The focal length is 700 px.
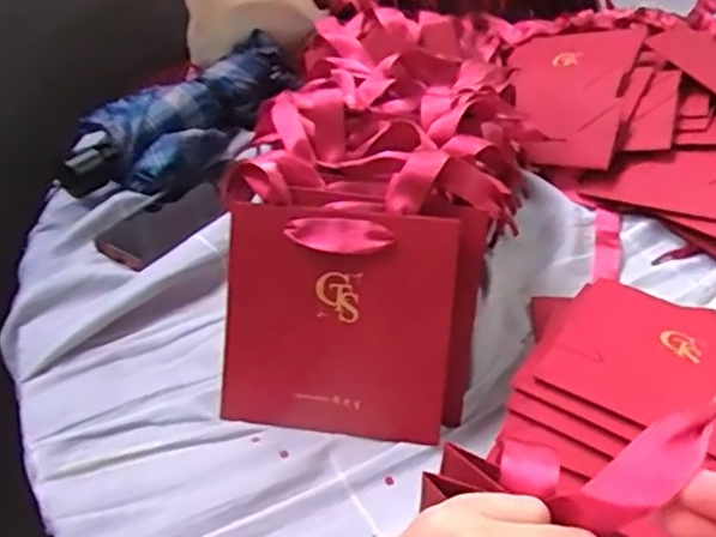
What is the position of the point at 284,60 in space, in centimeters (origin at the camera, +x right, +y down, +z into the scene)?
(-7.9, -22.4, 75.4)

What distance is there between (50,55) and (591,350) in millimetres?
716

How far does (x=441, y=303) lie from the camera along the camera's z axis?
415mm

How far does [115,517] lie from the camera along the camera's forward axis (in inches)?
15.53

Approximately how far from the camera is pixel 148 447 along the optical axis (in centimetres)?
43.3

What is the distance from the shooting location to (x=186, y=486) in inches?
16.24

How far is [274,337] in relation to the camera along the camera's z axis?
44.4 centimetres

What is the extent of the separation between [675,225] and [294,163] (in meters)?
0.345

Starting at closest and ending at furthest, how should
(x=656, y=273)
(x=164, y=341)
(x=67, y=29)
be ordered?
(x=164, y=341) < (x=656, y=273) < (x=67, y=29)

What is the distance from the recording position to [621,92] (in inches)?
26.00

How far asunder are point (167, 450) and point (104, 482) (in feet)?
0.131

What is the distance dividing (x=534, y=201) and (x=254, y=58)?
333mm

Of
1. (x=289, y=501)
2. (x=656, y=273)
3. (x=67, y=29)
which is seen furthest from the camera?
(x=67, y=29)

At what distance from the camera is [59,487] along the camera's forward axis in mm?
412

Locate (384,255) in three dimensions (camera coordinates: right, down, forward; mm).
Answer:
(16, -7, 416)

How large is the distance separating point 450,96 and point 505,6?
400 mm

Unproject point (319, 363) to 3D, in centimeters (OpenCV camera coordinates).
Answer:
(-2.4, 6.0, 44.1)

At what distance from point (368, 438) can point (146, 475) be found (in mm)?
135

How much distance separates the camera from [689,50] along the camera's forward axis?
0.717m

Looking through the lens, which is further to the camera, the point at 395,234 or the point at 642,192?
the point at 642,192

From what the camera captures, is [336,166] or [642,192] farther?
[642,192]

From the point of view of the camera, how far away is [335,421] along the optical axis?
44.1cm
